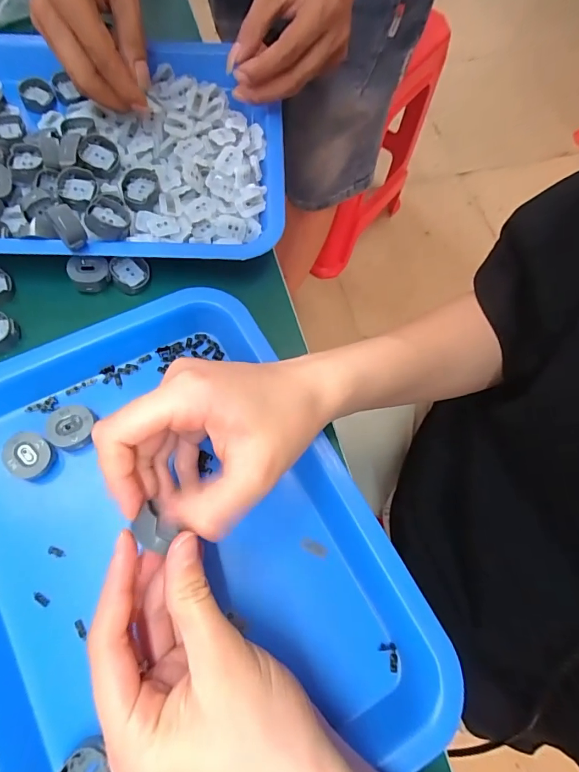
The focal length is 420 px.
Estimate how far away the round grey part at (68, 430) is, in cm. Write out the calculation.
Opposite edges: (46, 420), (96, 420)
Actual span ≈ 3.1 cm
Apparent span = 96 - 46 = 50 px
Depth = focal length * actual span / apparent span = 420 * 3.1 / 50 = 26.0 cm
